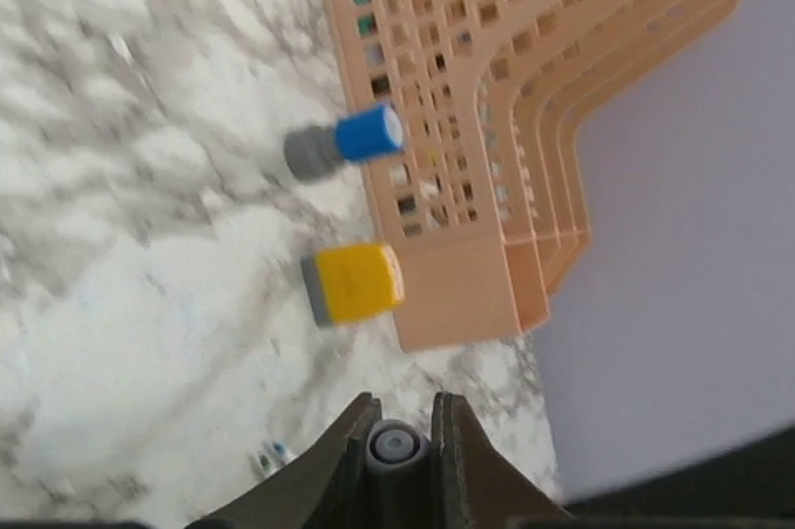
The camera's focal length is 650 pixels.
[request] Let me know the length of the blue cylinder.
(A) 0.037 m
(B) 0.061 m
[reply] (A)
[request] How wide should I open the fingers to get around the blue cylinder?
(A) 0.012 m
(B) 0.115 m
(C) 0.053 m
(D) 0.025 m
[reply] (D)
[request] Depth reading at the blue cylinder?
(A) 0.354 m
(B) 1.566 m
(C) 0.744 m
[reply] (A)
